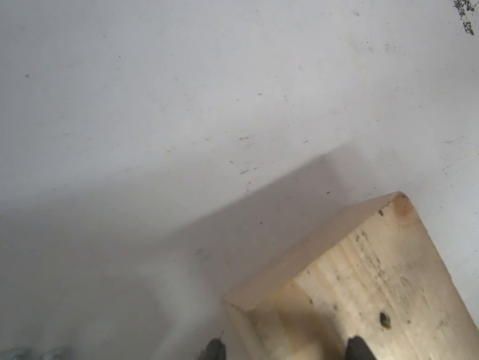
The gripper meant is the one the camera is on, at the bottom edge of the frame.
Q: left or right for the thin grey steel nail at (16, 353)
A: Left for the thin grey steel nail at (16, 353).
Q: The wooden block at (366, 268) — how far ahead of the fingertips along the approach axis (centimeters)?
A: Approx. 2.0 cm.
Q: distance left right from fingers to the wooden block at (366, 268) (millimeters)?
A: That's 30 mm right.
